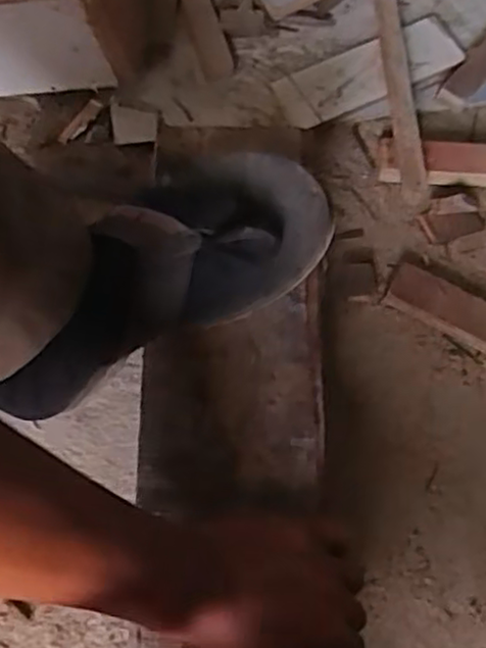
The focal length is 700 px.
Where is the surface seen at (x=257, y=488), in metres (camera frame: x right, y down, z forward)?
(0.009, 0.101, 0.432)

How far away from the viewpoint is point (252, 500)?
42.9 centimetres

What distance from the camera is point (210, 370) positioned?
45.9 centimetres

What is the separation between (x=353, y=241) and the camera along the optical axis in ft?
1.947

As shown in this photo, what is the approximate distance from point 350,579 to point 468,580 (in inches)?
5.39

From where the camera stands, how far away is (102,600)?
31.9cm

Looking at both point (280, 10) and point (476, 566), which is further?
point (280, 10)

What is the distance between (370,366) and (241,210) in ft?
0.662

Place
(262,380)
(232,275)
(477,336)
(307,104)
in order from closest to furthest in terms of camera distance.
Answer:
(232,275), (262,380), (477,336), (307,104)

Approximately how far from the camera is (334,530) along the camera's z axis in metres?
0.419

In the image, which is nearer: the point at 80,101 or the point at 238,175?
the point at 238,175

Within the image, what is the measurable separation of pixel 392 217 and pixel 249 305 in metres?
0.238

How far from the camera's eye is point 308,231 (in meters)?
0.408

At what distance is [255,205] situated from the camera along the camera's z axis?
421 millimetres

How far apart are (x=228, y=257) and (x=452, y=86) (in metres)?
0.356

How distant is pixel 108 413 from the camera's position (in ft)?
1.767

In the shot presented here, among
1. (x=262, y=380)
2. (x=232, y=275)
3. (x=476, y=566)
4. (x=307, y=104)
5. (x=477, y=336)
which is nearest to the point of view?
(x=232, y=275)

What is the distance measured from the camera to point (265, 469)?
0.437 m

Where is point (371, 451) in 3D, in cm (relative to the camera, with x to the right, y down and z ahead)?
(9.7, 9.7, 53.3)

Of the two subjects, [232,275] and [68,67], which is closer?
[232,275]

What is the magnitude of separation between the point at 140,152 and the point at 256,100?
4.57 inches

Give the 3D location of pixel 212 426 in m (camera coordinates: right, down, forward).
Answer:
(-0.019, 0.065, 0.447)

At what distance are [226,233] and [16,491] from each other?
0.653 ft
